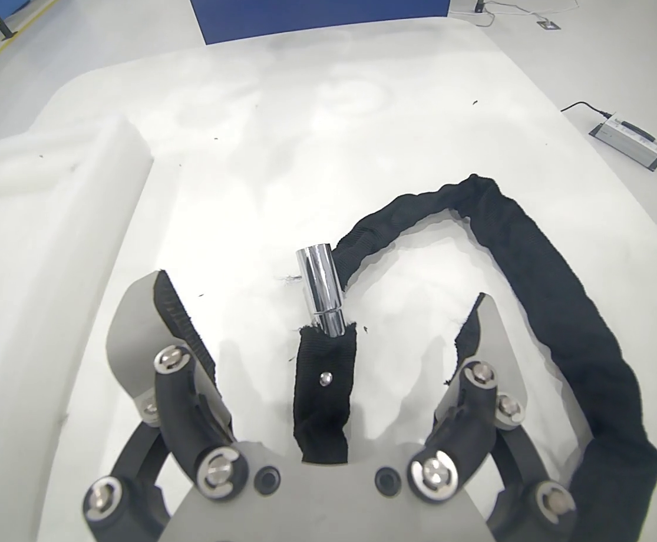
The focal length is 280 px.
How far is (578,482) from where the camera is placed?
0.111 metres

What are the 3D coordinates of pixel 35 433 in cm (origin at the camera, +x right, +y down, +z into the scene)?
(-15.7, 8.7, 13.5)

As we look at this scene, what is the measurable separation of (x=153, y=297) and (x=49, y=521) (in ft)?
0.495

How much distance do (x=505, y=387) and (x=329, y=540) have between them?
0.065 meters

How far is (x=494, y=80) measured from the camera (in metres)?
0.298

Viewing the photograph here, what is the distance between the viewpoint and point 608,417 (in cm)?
11.6

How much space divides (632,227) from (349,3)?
0.476 m

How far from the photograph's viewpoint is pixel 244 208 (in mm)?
225

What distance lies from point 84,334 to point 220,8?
497 mm

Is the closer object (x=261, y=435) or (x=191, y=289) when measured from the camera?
(x=261, y=435)

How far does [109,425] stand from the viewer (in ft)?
0.482

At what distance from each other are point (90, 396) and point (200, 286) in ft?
0.293

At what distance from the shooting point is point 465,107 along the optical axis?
27.4 cm

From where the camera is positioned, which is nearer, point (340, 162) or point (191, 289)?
point (191, 289)

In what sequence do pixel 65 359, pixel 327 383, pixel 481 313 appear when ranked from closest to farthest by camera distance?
pixel 481 313 → pixel 327 383 → pixel 65 359

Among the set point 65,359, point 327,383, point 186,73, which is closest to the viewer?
point 327,383

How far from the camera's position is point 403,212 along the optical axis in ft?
0.620

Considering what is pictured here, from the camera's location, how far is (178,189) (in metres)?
0.243

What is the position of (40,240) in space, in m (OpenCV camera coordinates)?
(-0.190, -0.021, 0.177)

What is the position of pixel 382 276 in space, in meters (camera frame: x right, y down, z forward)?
(0.035, 0.004, 0.182)

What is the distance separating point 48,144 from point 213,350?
250 mm

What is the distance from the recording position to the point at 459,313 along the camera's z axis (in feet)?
0.541
